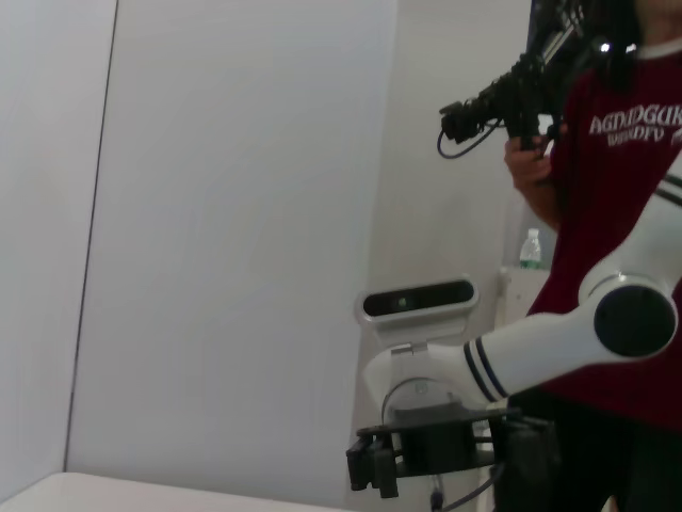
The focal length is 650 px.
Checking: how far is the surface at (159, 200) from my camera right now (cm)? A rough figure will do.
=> 91 cm, roughly.
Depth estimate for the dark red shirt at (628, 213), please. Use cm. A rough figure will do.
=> Approximately 105 cm.
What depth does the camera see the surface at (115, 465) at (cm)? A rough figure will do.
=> Roughly 90 cm from the viewpoint.
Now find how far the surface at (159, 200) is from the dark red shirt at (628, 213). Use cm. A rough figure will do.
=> Estimated: 73 cm.
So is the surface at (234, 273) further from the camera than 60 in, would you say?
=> No
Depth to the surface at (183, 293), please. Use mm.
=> The depth is 906 mm.
